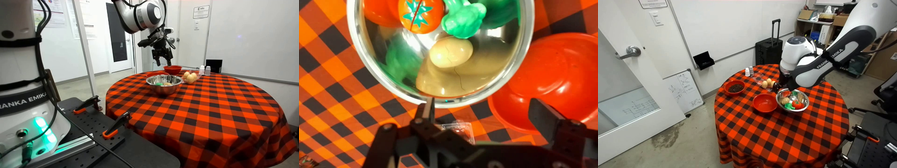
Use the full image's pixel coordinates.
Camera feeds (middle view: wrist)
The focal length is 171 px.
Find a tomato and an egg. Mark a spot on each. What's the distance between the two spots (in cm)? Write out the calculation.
Tomato: at (433, 20), depth ~ 22.1 cm
Egg: at (452, 52), depth ~ 23.6 cm
Difference in the image plane ~ 4.6 cm
Depth difference = 23.6 - 22.1 = 1.5 cm
Total distance = sqrt(difference in the image plane**2 + depth difference**2) = sqrt(4.6**2 + 1.5**2) = 4.8 cm
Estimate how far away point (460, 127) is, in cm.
35.9
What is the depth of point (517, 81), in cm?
28.9
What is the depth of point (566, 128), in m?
0.108
